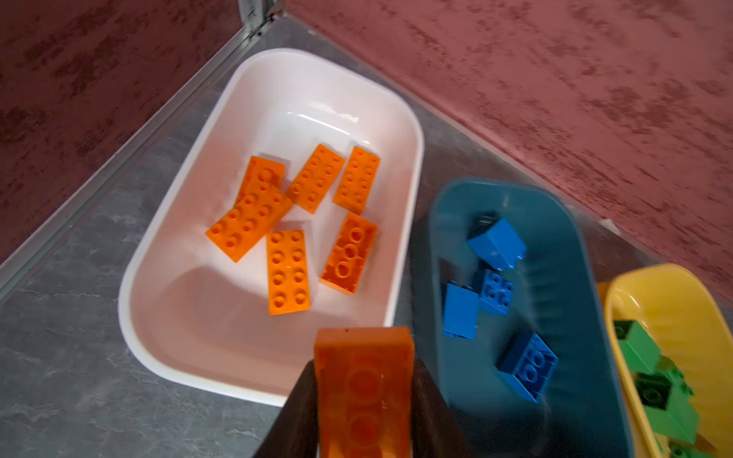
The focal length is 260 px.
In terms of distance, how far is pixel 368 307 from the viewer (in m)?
0.210

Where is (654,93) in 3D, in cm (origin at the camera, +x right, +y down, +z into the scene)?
(27.8, -11.9, 24.6)

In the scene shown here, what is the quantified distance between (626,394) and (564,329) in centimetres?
5.8

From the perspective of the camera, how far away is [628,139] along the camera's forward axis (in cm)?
28.8

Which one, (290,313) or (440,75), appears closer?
(290,313)

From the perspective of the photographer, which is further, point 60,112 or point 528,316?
point 528,316

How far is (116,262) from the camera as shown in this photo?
203mm

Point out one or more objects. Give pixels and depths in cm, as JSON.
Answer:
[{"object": "white tub", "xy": [348, 99], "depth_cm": 25.0}, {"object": "held orange brick", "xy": [363, 408], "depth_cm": 7.7}]

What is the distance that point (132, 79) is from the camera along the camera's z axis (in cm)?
25.1

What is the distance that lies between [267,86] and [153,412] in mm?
258

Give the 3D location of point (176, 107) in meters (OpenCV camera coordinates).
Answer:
(-0.220, -0.131, 0.302)

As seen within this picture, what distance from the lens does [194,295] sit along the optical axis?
8.05 inches

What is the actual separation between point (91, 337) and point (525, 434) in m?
0.372

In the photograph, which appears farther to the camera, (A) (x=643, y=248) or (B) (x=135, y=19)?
(A) (x=643, y=248)

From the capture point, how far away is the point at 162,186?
0.743 feet

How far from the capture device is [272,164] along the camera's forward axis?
0.799 ft

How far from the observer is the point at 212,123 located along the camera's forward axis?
18.5 centimetres

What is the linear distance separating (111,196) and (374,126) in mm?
239
